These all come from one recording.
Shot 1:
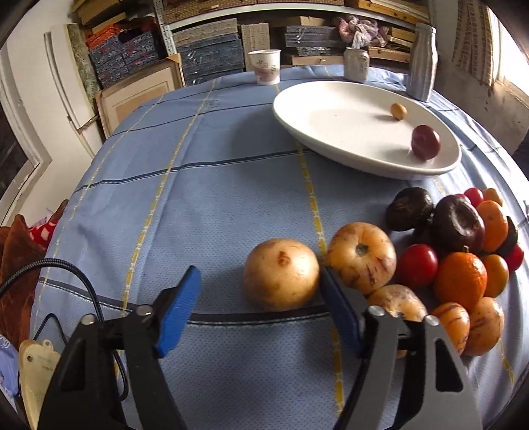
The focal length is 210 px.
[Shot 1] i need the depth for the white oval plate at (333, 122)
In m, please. 0.247 meters
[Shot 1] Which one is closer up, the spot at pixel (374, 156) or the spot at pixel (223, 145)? the spot at pixel (374, 156)
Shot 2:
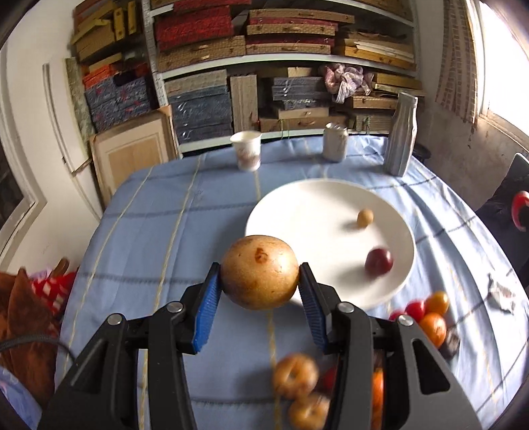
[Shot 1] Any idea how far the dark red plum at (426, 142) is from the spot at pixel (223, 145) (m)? 0.243 meters
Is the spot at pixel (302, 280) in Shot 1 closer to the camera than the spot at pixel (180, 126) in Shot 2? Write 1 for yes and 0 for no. 1
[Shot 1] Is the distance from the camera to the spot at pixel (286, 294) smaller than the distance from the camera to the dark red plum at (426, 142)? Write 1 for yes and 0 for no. 1
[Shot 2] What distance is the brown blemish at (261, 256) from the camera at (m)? 0.104 meters
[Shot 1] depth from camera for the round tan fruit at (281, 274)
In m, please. 0.100 meters
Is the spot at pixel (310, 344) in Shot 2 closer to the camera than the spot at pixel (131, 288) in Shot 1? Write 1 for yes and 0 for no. 0
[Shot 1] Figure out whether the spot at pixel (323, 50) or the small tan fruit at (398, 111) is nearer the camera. the small tan fruit at (398, 111)
